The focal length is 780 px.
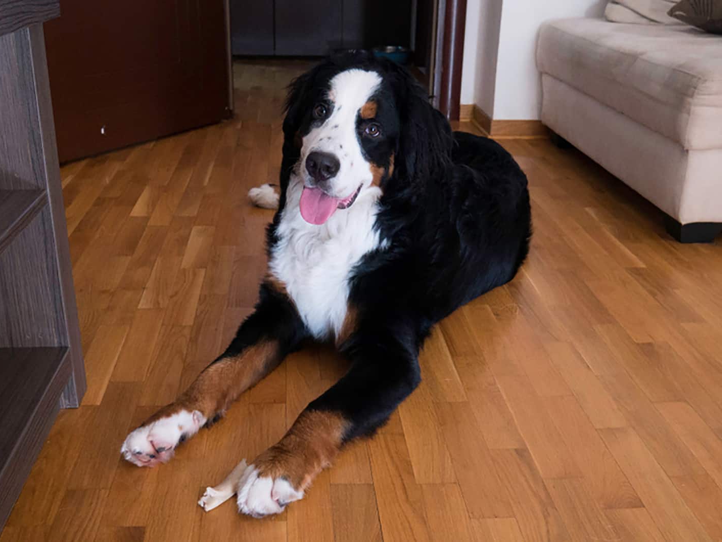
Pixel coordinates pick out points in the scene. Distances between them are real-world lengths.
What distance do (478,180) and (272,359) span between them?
0.82 meters

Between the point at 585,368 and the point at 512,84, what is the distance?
7.83 ft

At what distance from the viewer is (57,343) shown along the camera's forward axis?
164cm

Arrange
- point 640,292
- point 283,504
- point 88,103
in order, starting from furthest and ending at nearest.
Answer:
point 88,103 > point 640,292 > point 283,504

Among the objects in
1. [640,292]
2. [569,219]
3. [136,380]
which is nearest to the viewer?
[136,380]

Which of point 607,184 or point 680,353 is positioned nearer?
point 680,353

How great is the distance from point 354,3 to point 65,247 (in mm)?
5095

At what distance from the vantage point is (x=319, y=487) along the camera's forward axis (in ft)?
4.75

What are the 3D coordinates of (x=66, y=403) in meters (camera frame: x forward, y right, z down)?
(1.67, -0.63, 0.28)

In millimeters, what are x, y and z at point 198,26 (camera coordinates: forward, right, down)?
(4005, -833, -1254)

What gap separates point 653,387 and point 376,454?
0.71m

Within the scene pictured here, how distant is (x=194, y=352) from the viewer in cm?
190

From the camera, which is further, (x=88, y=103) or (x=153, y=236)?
(x=88, y=103)

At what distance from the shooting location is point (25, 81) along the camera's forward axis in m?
1.44

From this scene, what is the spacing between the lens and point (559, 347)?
6.53 feet

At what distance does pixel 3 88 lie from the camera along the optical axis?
1.44m

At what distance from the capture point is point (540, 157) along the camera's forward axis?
370 cm

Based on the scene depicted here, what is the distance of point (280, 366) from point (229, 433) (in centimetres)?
30

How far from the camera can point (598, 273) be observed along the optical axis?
8.04 ft

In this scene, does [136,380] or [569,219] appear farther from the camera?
[569,219]

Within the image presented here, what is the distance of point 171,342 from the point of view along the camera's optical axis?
6.36 feet

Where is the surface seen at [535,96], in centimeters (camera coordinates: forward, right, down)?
(399, 89, -89)

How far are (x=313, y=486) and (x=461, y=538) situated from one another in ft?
0.95
